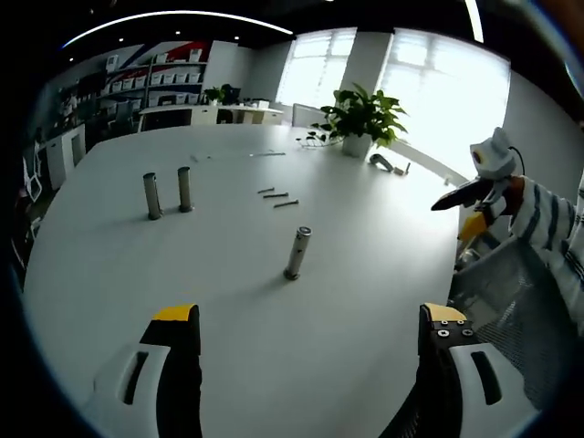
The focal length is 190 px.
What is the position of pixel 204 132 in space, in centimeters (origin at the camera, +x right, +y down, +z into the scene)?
(-43.4, -39.0, 68.3)

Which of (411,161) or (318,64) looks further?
(318,64)

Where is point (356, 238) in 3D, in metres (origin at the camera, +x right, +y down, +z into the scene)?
(0.082, 0.025, 0.304)

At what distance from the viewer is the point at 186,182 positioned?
0.229 meters

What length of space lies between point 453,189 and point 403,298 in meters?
1.499

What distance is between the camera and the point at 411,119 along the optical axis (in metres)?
1.964

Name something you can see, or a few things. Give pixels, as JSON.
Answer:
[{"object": "striped sleeve", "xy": [547, 224]}]

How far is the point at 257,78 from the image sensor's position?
3927 mm

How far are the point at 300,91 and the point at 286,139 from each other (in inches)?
128.45

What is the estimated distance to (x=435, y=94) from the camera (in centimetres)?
160.1

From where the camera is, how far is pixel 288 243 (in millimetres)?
257

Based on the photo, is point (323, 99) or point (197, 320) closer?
point (197, 320)

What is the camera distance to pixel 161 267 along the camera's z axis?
16.6cm

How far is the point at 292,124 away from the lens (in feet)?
5.087

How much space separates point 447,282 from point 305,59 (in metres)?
4.305

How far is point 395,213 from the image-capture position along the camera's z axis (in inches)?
17.11

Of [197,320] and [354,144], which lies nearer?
[197,320]

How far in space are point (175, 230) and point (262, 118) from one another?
3.239 meters
